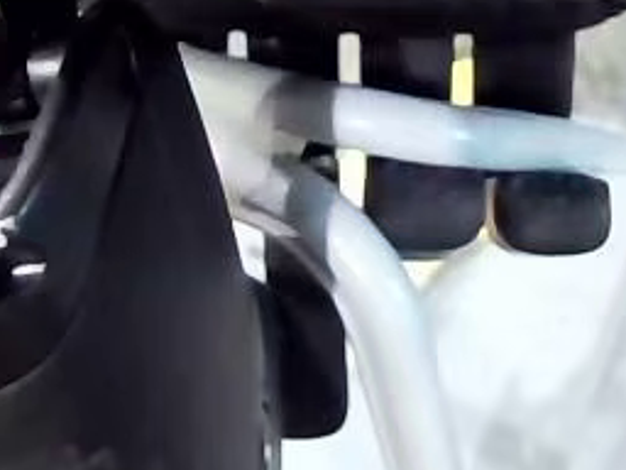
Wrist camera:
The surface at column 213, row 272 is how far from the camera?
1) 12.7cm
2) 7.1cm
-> 2
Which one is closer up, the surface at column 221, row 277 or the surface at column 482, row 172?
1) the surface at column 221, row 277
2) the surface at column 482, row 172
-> 1
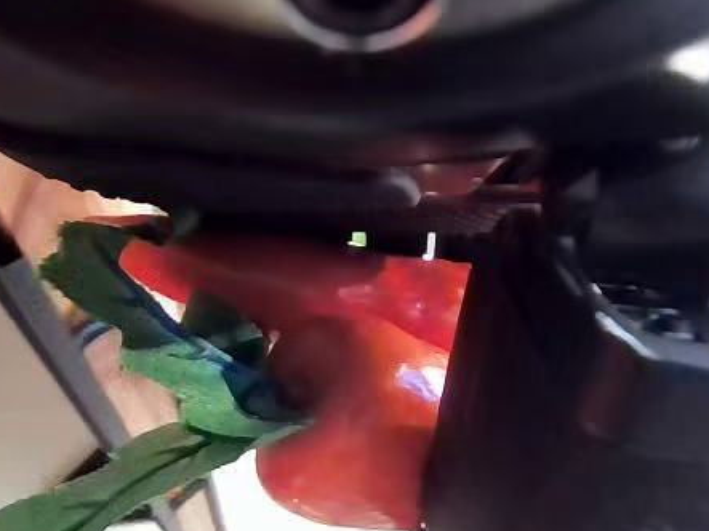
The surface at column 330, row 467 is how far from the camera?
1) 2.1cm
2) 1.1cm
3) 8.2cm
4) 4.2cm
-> 3
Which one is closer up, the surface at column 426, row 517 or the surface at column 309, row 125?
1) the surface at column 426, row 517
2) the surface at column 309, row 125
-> 2
